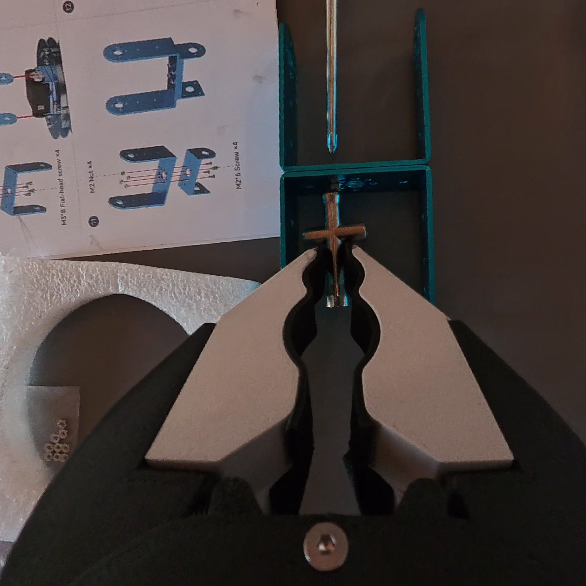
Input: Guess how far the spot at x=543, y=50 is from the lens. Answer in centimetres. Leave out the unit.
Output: 14.3
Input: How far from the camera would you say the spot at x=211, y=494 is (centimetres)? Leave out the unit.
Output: 6.4
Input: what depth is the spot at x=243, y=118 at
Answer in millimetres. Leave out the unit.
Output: 170
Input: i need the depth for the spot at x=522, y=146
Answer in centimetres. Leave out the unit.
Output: 14.4
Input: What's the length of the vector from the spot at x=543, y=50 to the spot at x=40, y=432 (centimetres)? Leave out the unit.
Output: 27.5
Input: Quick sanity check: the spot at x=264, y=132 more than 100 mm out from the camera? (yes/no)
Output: yes
